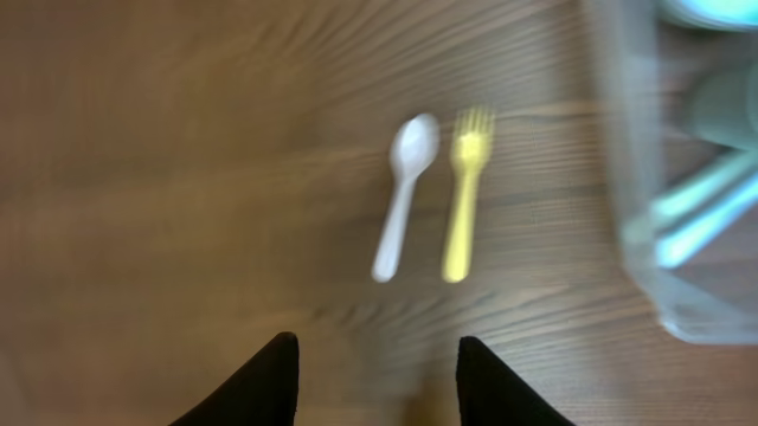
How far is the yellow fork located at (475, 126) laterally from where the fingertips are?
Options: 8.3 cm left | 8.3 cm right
8.3 cm right

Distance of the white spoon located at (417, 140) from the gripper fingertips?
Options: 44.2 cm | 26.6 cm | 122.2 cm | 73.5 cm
26.6 cm

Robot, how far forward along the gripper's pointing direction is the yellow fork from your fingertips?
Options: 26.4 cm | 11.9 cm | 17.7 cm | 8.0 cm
26.4 cm

